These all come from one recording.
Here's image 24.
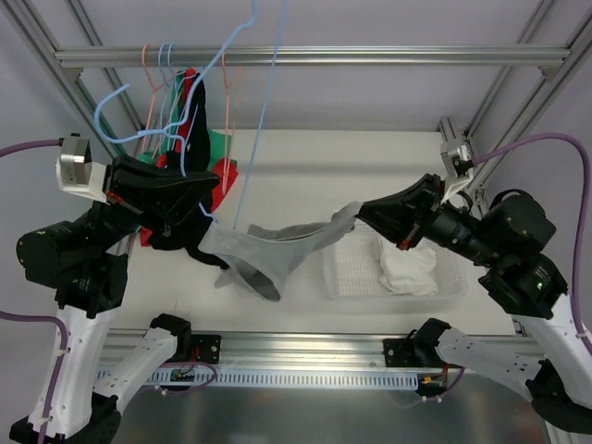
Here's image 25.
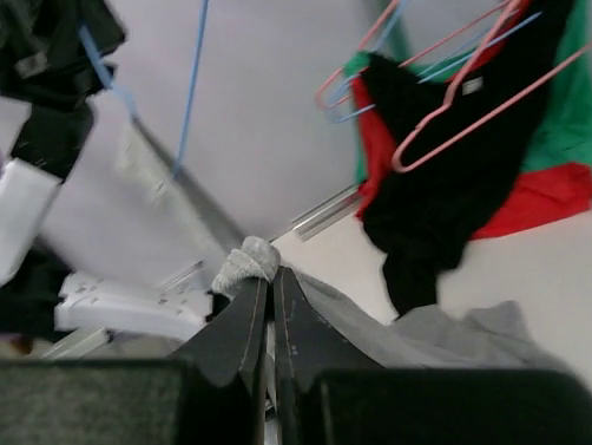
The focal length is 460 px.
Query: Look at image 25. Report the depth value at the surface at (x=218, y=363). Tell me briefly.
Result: I'd estimate 74 millimetres.
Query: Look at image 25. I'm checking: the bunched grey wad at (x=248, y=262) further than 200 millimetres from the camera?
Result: no
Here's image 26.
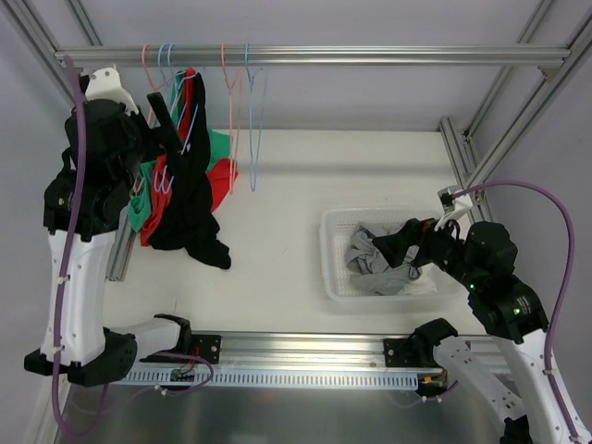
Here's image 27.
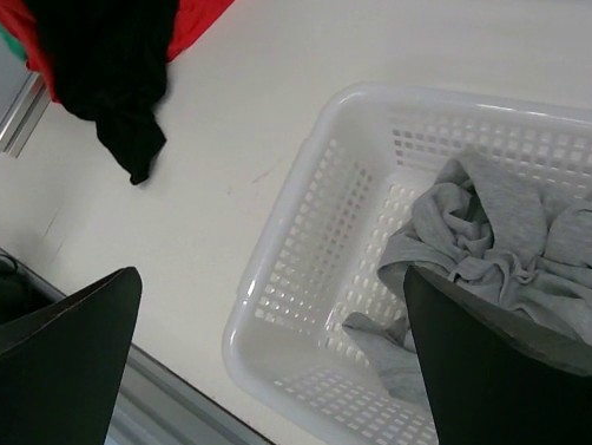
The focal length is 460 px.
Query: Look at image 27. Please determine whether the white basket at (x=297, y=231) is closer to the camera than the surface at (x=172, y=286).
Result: yes
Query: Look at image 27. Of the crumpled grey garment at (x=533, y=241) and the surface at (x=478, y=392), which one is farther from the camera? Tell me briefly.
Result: Looks like the crumpled grey garment at (x=533, y=241).
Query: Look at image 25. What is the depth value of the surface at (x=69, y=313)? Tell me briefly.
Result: I'd say 542 millimetres.
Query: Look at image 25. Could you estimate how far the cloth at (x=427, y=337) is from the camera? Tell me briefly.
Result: Maybe 639 millimetres.
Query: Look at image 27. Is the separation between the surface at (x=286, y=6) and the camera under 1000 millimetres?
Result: yes
